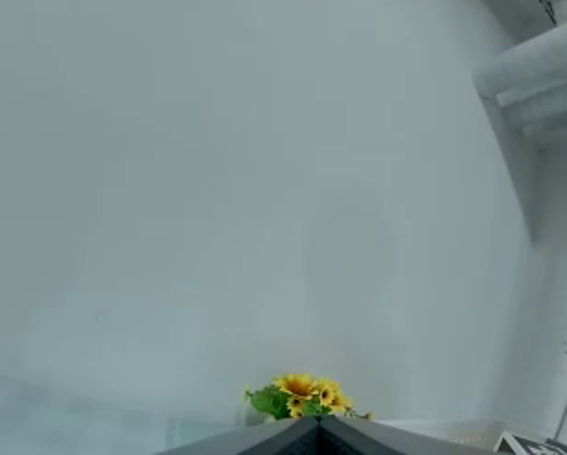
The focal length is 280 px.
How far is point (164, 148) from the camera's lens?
0.500m

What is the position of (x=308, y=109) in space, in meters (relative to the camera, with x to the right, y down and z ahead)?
(0.050, -0.257, 0.596)

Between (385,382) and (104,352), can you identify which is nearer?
(104,352)

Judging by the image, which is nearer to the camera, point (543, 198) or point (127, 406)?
point (127, 406)

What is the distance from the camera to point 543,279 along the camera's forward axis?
2.714 ft

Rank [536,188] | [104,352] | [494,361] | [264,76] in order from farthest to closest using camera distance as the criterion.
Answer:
1. [536,188]
2. [494,361]
3. [264,76]
4. [104,352]

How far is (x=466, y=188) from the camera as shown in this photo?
74.6 cm

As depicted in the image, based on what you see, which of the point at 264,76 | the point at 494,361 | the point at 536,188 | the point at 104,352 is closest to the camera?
the point at 104,352

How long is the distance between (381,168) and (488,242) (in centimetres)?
48.4

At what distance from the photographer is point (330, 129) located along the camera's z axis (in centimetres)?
61.0

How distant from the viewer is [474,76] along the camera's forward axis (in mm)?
810

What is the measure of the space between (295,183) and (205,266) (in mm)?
241

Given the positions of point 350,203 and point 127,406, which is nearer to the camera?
point 127,406

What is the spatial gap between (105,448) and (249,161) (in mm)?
618

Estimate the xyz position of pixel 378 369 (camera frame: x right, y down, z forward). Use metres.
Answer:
(0.232, 0.347, 0.598)

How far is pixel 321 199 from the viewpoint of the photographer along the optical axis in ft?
1.928

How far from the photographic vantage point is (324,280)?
0.574 metres

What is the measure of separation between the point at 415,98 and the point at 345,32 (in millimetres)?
255

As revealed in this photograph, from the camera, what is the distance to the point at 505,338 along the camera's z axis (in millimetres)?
785

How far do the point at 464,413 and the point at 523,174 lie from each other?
95.3cm

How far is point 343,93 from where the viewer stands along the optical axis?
0.629 meters

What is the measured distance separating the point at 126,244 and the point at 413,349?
0.709 meters

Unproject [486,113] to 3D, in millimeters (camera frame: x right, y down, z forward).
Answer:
(692, -433, 818)
